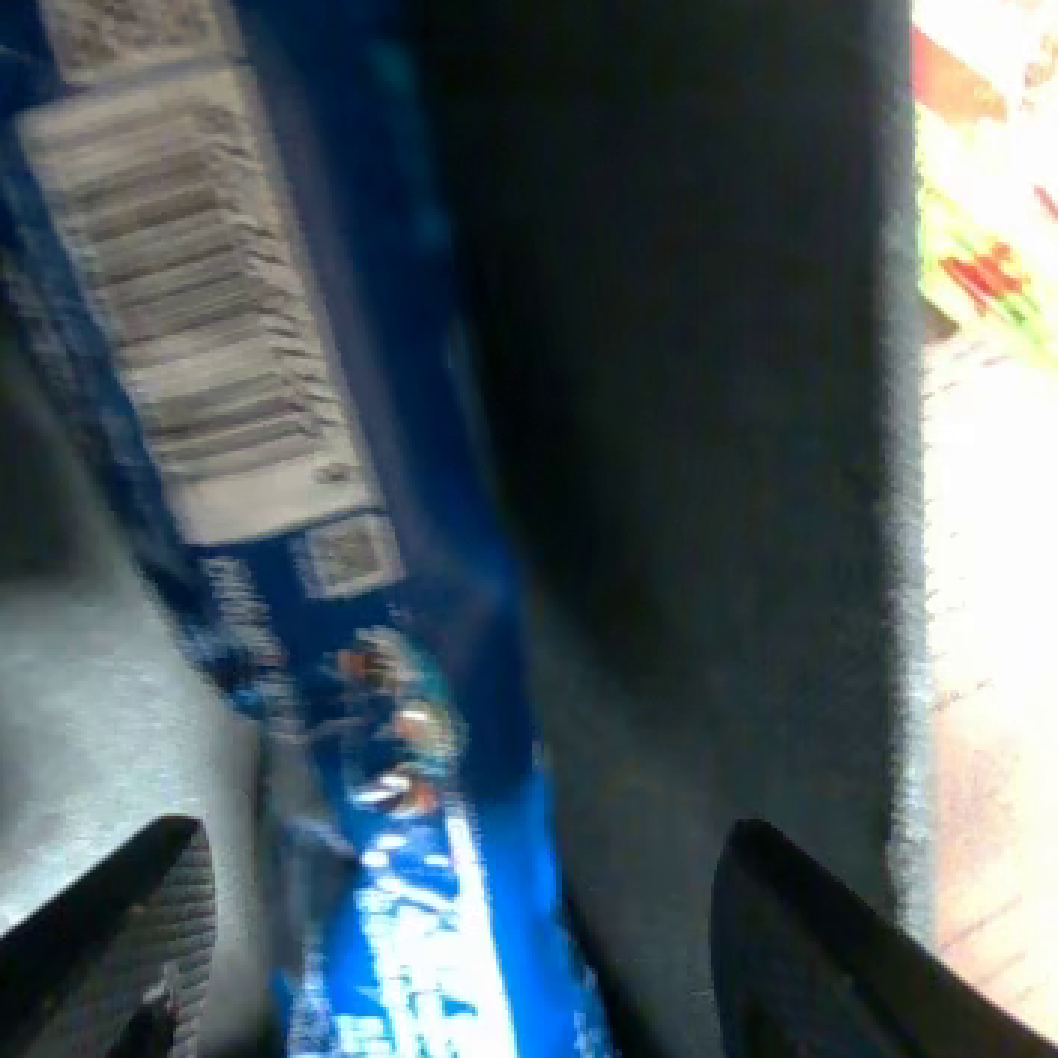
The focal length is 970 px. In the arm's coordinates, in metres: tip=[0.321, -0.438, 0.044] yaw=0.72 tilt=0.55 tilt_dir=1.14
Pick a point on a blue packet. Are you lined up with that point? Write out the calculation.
Blue packet: at (171, 124)
Going straight down, the gripper lands at: (445, 867)
Error right in the picture ≈ -0.023 m
Error up in the picture ≈ 0.067 m
Picture right, in the arm's axes = (cos(yaw), sin(yaw)) = (cos(0.72), sin(0.72)) = (0.752, 0.659)
Picture up, in the arm's axes = (-sin(yaw), cos(yaw)) = (-0.659, 0.752)
Move = error right * picture right + error up * picture up = -0.023 * (0.752, 0.659) + 0.067 * (-0.659, 0.752) = (-0.061, 0.035) m
Target = tip + move = (0.321, -0.438) + (-0.061, 0.035) = (0.260, -0.403) m
Distance to move = sqrt((-0.061)^2 + 0.035^2) = 0.070 m
Lined up (within 0.02 m)? 0.070 >= 0.02, so no
